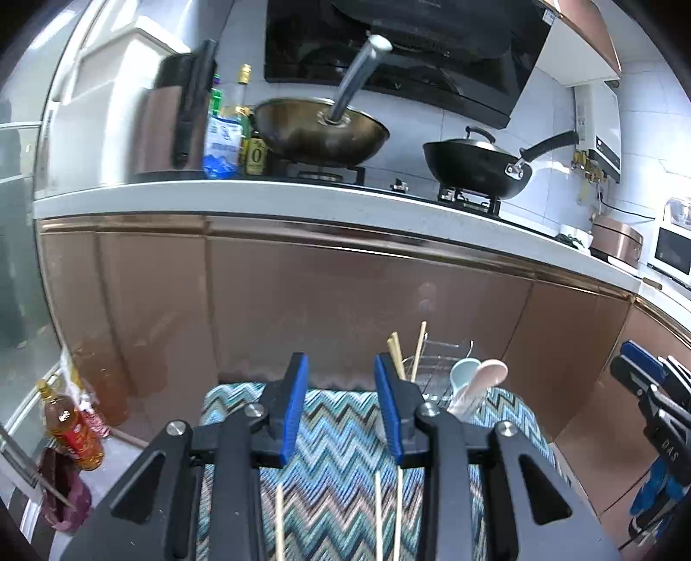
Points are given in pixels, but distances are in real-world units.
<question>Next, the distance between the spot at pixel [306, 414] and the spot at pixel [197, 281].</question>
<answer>Roughly 0.277 m.</answer>
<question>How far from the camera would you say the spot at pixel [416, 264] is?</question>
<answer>The spot at pixel [416, 264] sits about 0.381 m away.</answer>
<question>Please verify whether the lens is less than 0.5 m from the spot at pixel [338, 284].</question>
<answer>Yep</answer>
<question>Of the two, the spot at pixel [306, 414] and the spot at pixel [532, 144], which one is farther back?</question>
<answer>It would be the spot at pixel [532, 144].</answer>
